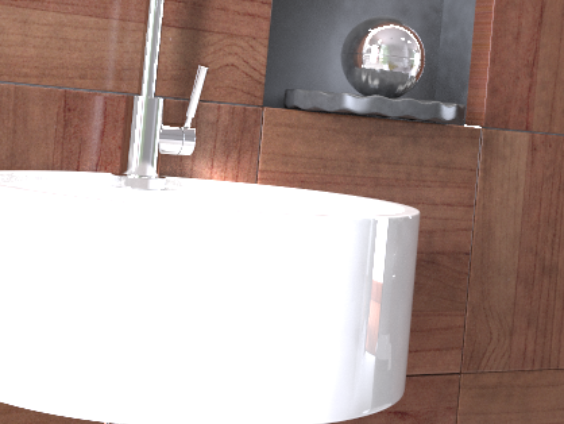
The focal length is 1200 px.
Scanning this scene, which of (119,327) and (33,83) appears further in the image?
(33,83)

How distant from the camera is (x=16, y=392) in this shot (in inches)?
38.2

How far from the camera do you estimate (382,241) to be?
3.30ft

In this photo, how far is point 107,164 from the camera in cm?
130

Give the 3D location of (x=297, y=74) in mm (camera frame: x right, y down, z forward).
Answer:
(20, -175, 1528)

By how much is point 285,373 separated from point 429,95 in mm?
754

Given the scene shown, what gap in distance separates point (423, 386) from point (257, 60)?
472mm

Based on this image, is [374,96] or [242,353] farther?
[374,96]

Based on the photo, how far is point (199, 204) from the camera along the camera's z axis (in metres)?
1.27

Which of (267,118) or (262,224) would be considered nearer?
(262,224)

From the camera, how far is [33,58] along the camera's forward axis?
49.4 inches

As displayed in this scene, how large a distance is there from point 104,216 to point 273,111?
49 cm

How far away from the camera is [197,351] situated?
0.93m

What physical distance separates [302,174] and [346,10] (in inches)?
10.4

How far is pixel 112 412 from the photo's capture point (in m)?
0.94

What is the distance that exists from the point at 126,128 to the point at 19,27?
0.49ft

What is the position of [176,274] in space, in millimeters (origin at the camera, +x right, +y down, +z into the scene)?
(-80, 47, 928)

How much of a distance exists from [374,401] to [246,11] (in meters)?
0.52

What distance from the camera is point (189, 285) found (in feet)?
3.05

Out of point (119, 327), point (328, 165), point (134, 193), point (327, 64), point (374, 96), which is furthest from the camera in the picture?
point (327, 64)

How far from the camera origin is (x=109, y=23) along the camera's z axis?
1287 millimetres

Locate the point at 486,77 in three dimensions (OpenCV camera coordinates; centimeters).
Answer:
(26, -17, 153)

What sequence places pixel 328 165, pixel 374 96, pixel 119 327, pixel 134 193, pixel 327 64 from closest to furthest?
pixel 119 327 < pixel 134 193 < pixel 374 96 < pixel 328 165 < pixel 327 64
